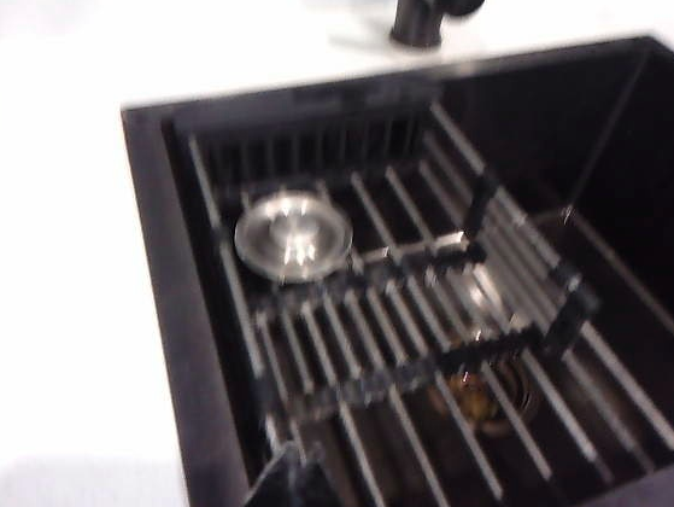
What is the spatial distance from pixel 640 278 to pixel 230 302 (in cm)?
46.0

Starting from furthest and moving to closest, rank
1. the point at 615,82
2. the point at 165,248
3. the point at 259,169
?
the point at 615,82 > the point at 259,169 > the point at 165,248

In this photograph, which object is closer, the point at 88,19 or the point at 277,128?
the point at 277,128

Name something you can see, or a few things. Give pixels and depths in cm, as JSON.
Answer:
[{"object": "basin rack", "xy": [405, 319], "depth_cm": 37.5}]

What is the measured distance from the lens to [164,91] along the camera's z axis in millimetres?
429

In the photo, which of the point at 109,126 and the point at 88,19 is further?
the point at 88,19

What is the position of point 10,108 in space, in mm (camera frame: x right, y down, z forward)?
(-234, -104, 400)

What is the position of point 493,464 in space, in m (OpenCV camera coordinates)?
(0.128, 0.172, 0.447)

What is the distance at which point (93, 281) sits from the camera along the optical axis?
11.74 inches

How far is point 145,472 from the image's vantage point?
232mm

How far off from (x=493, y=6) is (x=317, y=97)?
269 mm

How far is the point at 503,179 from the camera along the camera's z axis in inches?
22.55

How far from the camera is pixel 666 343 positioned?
52.6cm

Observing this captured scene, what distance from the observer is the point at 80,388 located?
0.26 meters

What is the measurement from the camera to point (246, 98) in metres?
0.42

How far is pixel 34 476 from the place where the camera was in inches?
9.04

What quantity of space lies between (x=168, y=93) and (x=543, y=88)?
330 millimetres

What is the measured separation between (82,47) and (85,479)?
37.0 cm
